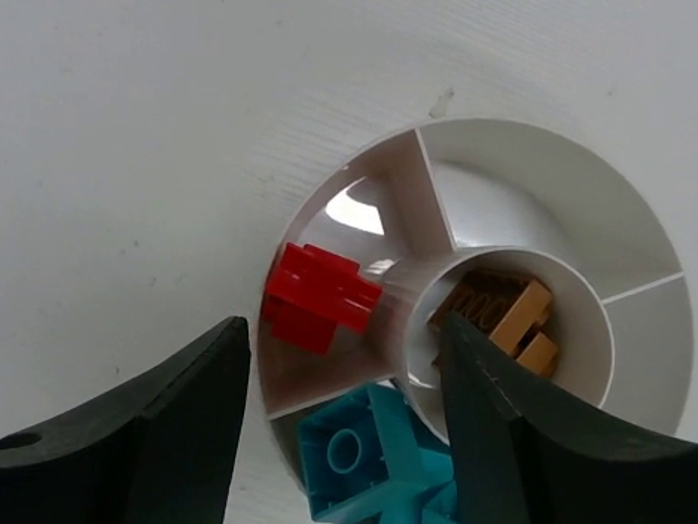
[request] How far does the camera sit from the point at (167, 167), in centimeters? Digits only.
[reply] 27.5
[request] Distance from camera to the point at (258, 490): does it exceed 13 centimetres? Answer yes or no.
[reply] Yes.
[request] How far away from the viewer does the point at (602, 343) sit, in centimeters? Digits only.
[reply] 17.2
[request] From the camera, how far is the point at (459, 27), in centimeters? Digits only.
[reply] 28.6
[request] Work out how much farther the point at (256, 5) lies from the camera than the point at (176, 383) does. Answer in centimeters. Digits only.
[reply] 17.9
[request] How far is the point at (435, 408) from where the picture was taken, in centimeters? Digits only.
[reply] 16.7
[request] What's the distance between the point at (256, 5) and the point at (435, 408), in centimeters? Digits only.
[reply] 20.9
